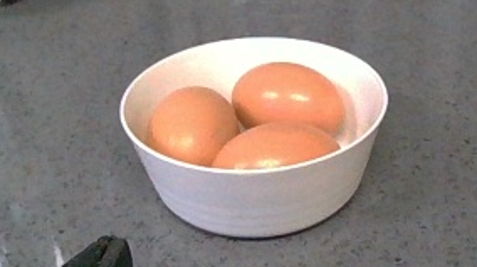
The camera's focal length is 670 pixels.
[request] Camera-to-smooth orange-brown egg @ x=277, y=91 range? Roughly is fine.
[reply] 322 mm
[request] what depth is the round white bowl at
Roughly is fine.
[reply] 265 mm
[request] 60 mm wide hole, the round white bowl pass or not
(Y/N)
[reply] N
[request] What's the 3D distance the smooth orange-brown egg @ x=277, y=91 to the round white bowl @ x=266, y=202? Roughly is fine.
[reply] 73 mm
